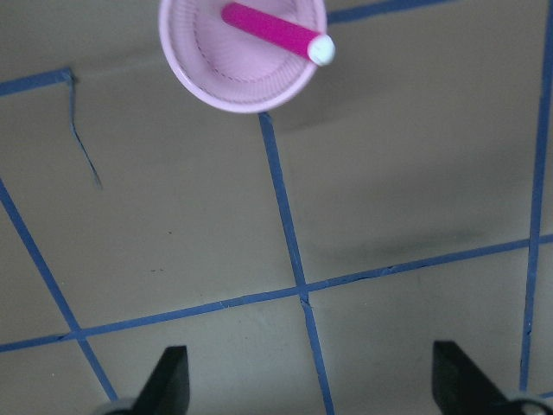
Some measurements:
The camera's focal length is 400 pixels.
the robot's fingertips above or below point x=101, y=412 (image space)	above
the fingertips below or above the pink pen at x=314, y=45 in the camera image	below
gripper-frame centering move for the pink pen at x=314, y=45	right 7 millimeters, up 137 millimeters
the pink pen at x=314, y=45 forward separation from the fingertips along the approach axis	67 millimeters
